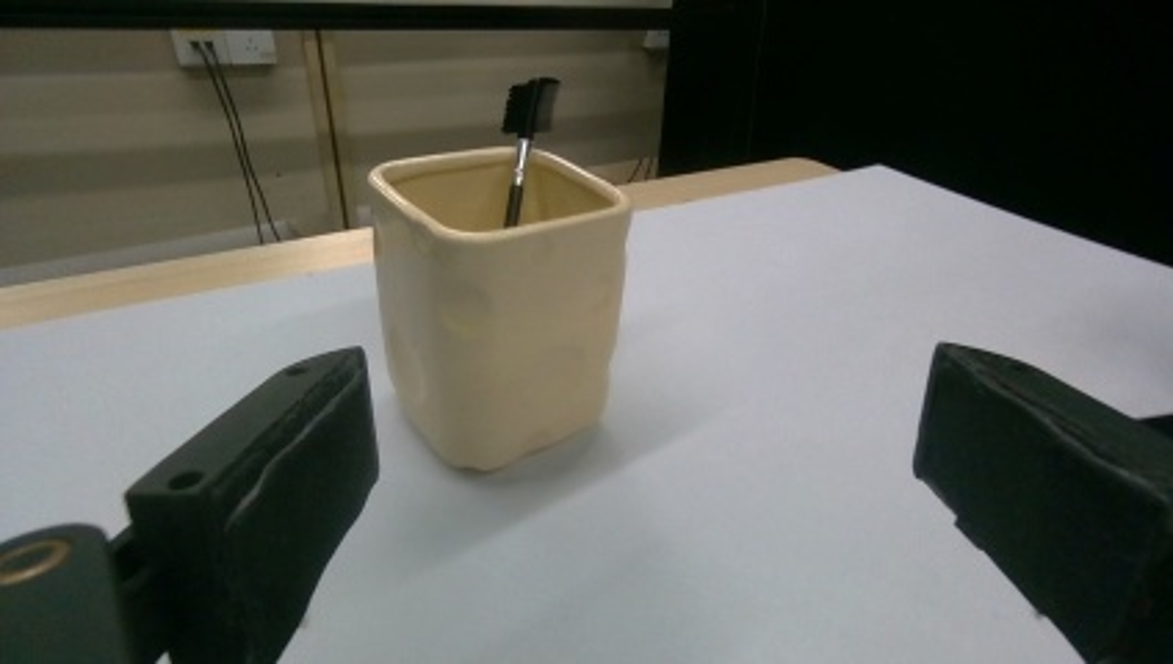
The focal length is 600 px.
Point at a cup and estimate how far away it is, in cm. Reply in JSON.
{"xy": [499, 297], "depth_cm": 19.8}
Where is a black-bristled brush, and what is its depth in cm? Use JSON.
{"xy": [527, 120], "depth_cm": 25.6}
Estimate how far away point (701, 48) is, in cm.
134.9
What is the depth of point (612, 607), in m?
0.205
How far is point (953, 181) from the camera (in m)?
1.086
